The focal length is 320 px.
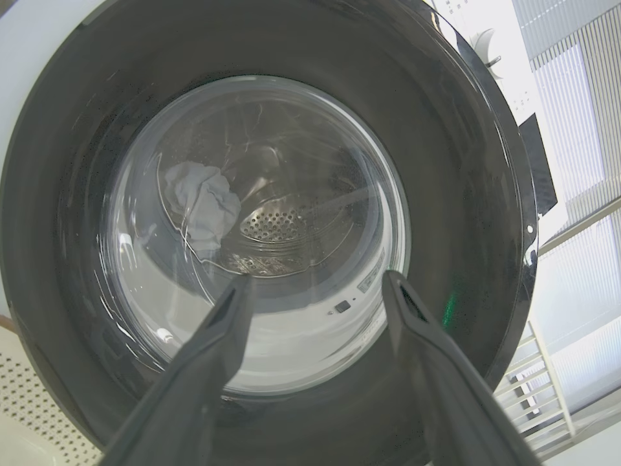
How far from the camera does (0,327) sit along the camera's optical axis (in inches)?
14.69

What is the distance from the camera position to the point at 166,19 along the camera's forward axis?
0.851ft

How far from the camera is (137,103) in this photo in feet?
0.95

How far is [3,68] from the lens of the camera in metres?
0.28

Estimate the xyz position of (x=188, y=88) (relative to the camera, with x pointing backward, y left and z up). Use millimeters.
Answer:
(-283, 110, 130)

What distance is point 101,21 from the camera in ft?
0.84

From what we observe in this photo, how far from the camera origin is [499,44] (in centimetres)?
30.5

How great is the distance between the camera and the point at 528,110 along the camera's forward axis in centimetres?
36.3

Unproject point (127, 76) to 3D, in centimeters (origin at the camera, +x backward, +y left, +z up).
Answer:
(-28.2, 16.5, 14.0)

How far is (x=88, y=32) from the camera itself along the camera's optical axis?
26.0 centimetres

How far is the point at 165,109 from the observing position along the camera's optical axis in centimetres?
28.9

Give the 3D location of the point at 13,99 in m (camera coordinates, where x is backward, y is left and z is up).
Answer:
(-0.297, 0.284, 0.127)
